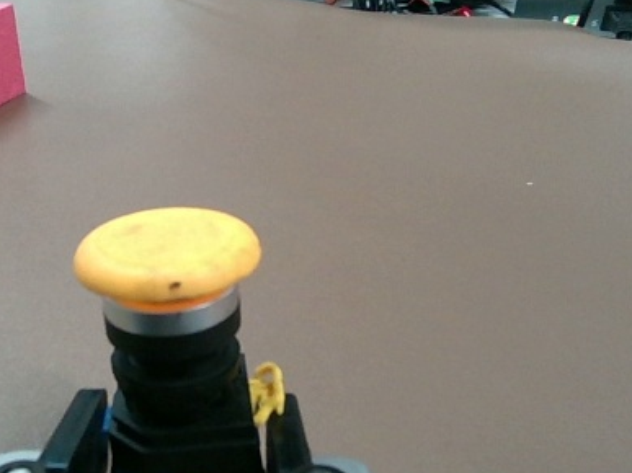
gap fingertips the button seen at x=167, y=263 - 7 cm
